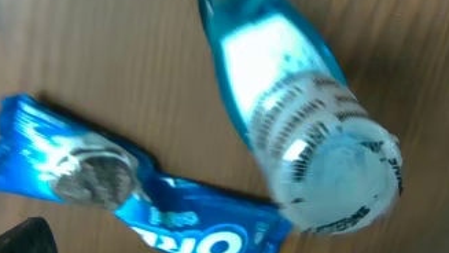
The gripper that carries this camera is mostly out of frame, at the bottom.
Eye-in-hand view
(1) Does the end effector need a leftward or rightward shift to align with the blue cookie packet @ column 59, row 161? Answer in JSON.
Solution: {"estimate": "left"}
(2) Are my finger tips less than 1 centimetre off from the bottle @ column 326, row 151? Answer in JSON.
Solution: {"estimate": false}
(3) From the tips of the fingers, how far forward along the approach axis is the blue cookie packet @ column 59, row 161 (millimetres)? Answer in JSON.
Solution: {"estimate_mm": 124}
